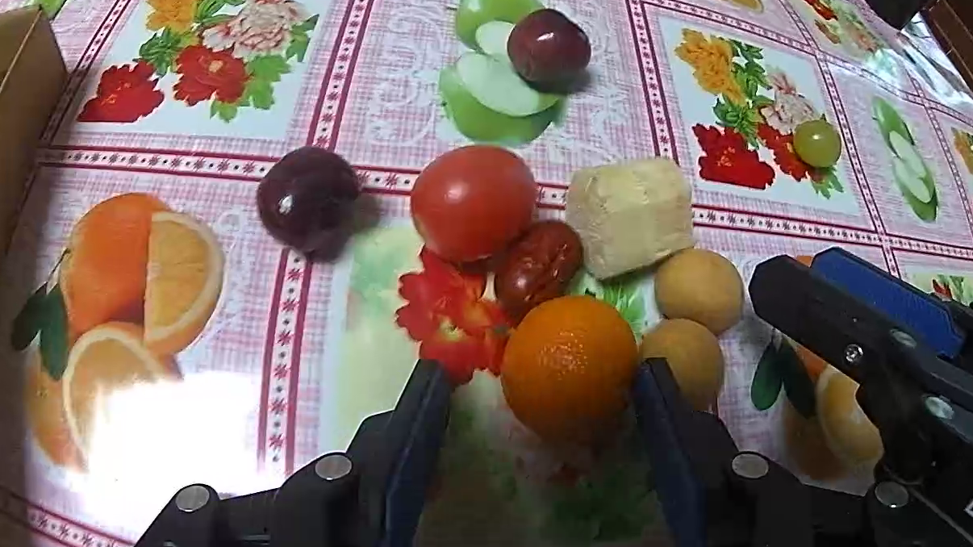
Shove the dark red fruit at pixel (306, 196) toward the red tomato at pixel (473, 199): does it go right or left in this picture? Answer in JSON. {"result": "right"}
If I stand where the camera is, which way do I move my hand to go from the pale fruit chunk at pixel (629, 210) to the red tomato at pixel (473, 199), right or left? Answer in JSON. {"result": "left"}
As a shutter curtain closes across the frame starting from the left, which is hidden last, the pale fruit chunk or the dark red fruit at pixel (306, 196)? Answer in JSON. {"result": "the pale fruit chunk"}
